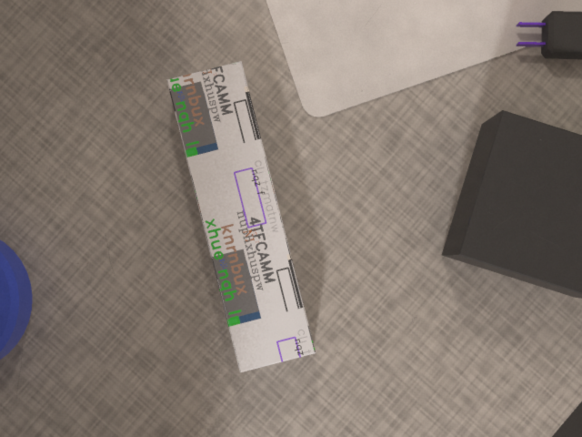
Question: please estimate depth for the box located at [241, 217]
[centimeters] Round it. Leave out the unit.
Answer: 51

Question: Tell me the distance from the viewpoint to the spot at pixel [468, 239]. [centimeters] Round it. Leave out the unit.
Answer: 50

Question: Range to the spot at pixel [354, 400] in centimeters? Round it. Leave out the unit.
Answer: 55

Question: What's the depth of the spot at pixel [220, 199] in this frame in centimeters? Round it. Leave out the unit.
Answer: 51

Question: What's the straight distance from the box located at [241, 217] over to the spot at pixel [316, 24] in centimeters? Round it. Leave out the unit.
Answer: 14

